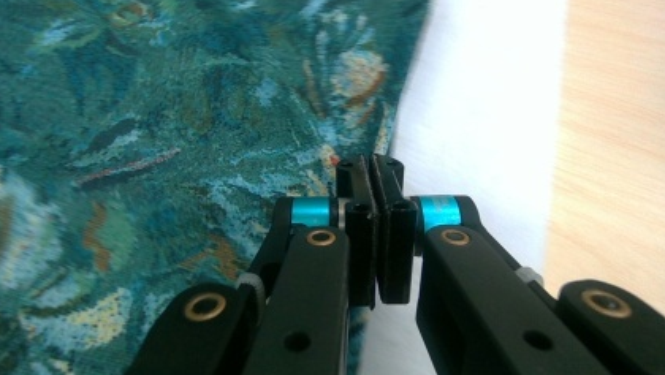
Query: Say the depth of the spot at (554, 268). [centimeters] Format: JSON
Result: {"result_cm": 13.0}
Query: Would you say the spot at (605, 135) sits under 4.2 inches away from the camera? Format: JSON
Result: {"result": false}
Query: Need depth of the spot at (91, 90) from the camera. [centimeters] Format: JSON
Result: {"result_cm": 12.4}
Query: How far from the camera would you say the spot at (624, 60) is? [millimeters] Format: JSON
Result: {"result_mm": 171}
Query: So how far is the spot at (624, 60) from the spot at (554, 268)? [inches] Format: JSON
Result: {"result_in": 4.7}
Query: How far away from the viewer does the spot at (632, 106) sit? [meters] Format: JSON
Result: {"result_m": 0.161}
